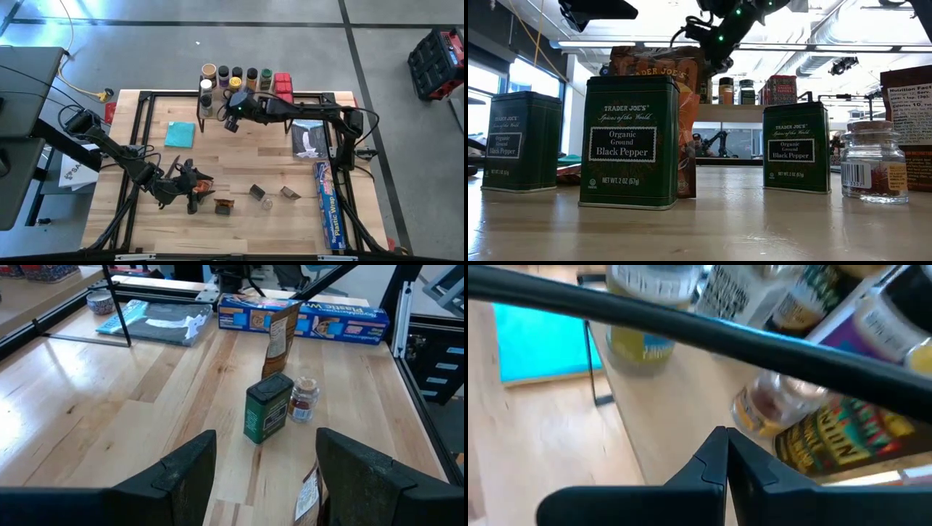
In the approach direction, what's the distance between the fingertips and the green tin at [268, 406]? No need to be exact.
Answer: 0.18 meters
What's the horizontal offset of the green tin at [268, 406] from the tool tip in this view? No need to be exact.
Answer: 0.02 meters to the right
